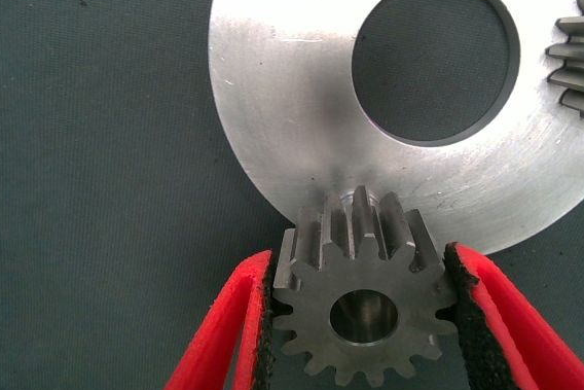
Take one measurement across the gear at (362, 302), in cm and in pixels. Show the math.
True size ≈ 4.3 cm
Edge pixels: (327, 197), (384, 368)
Apparent size = sqrt((384 - 327)^2 + (368 - 197)^2) = 180 px
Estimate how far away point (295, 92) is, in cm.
12.3
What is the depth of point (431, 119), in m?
0.131
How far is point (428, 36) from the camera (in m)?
0.123
